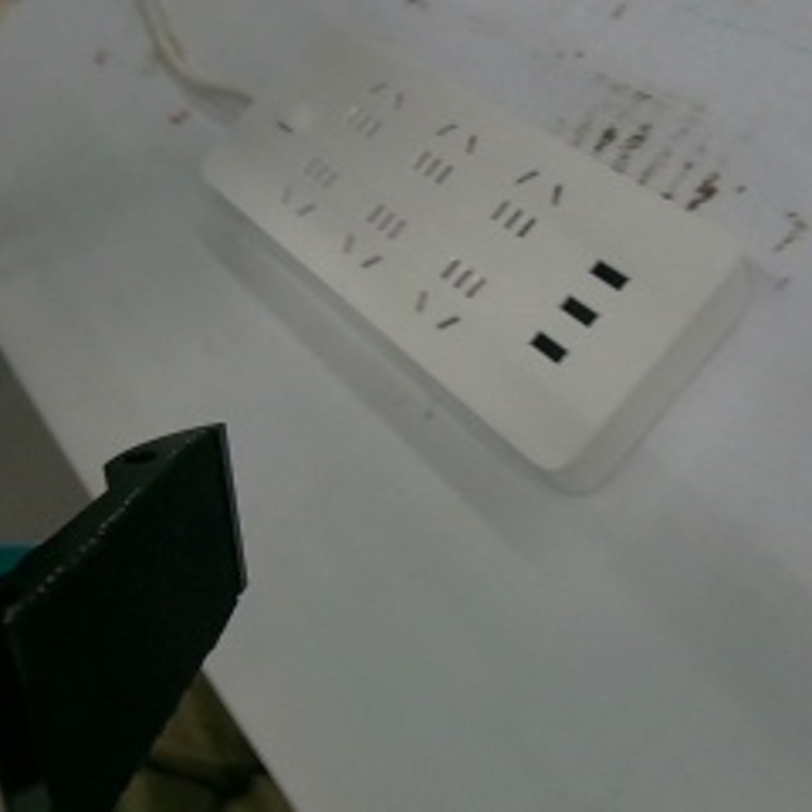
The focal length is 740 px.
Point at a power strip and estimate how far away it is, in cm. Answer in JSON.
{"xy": [549, 289], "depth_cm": 22.4}
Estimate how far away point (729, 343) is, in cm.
22.7
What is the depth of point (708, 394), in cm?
22.4
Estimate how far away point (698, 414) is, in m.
0.223
